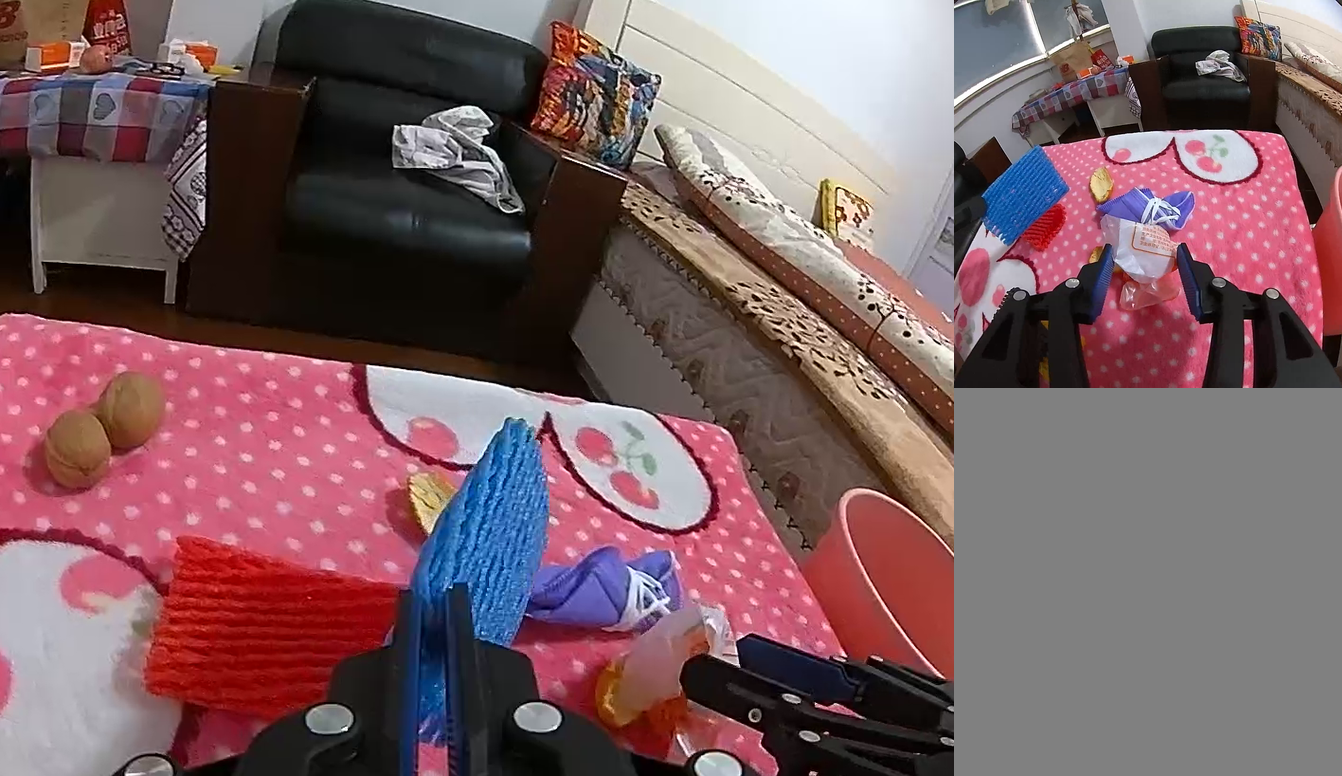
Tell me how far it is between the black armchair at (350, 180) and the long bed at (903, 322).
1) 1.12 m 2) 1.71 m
1
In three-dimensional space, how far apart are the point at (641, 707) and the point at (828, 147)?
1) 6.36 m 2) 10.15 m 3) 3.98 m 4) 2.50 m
4
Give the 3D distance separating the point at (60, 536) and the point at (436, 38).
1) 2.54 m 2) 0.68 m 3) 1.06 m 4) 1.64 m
4
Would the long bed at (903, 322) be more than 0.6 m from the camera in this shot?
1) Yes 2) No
1
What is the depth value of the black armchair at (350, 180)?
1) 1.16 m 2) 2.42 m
1
